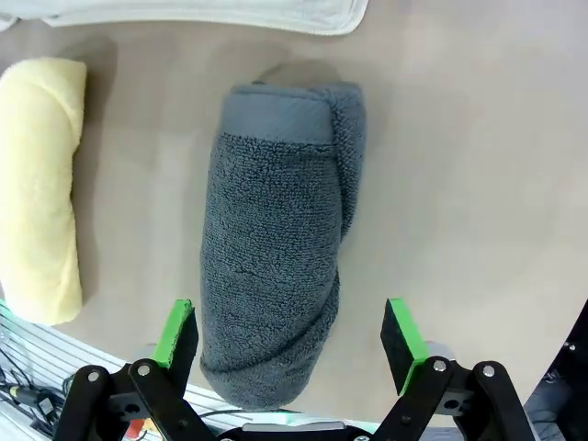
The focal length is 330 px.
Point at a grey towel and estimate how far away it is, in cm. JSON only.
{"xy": [287, 158], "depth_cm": 15.3}
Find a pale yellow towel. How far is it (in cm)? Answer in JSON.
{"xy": [41, 91], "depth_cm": 16.4}
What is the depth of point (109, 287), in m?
0.26
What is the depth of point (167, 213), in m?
0.24
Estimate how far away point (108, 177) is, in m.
0.23
